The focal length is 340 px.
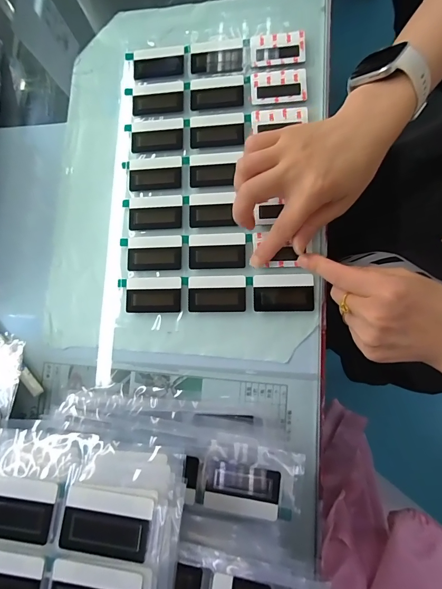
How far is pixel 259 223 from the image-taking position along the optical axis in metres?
0.324

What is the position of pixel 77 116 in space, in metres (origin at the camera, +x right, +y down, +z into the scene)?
(-0.153, -0.189, 0.363)

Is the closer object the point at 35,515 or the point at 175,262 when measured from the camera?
the point at 35,515

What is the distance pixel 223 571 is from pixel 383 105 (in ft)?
1.146

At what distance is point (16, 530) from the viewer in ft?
0.687

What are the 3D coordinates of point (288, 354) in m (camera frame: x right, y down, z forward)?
(0.062, 0.055, 0.315)

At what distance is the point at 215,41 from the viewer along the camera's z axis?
351 millimetres

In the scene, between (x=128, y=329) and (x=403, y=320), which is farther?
(x=128, y=329)

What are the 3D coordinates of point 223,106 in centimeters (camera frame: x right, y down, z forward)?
(0.2, -18.8, 34.3)

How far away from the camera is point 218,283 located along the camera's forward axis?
323mm

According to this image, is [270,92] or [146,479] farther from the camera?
[270,92]

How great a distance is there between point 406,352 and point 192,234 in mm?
212

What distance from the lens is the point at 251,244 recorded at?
32.4 cm

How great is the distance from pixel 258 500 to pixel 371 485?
410 millimetres

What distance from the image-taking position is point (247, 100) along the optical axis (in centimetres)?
34.0

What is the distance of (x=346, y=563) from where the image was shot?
42.5 cm

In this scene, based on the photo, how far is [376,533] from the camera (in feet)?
1.520

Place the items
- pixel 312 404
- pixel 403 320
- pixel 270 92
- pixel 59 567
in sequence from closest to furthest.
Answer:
pixel 59 567 → pixel 403 320 → pixel 312 404 → pixel 270 92

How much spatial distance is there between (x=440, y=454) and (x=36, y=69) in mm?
1838

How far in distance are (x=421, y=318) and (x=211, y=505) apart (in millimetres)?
207

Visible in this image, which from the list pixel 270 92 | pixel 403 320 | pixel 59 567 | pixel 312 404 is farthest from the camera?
pixel 270 92

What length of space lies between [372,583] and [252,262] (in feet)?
1.380

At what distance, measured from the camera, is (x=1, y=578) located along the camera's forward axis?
0.204 meters
